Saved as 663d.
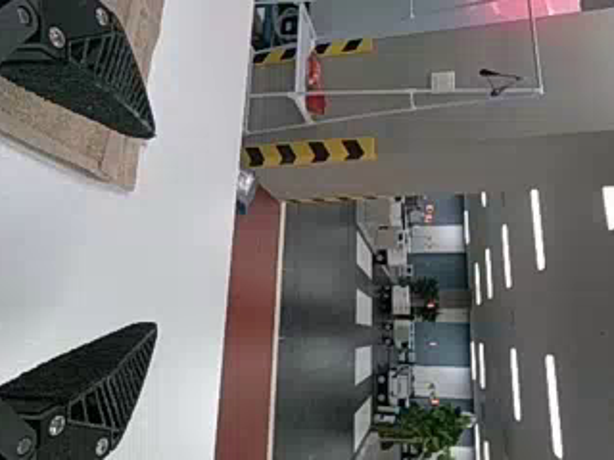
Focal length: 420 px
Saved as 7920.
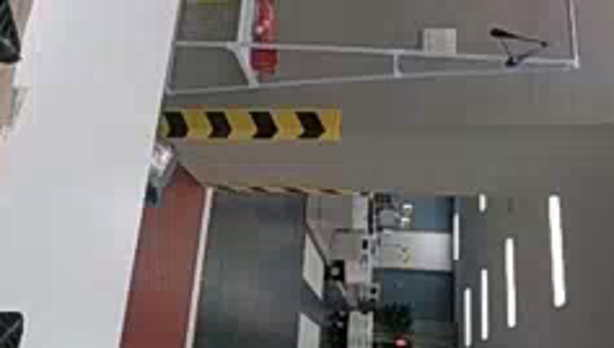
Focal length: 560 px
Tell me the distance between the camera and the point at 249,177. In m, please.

~2.79 meters

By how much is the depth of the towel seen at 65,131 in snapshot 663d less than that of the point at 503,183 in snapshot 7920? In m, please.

2.37 meters

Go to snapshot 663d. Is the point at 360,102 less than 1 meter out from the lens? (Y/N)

N

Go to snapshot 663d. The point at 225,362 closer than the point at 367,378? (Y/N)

Y

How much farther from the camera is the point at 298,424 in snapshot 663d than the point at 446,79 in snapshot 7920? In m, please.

1.38 meters

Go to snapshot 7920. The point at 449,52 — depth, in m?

~2.01 meters

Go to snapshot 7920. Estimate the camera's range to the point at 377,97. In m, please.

~2.20 meters

